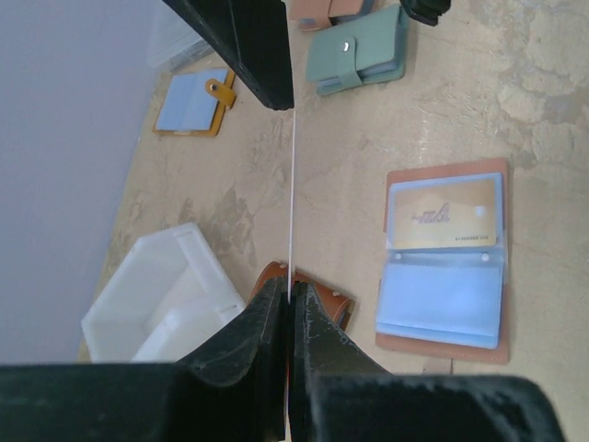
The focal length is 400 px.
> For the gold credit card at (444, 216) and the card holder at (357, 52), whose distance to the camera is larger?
The card holder is the more distant one.
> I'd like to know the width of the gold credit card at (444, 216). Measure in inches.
2.1 in or so.
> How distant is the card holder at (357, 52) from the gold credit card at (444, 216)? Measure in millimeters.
Estimated: 193 mm.
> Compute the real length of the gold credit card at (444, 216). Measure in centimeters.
Roughly 8.5 cm.
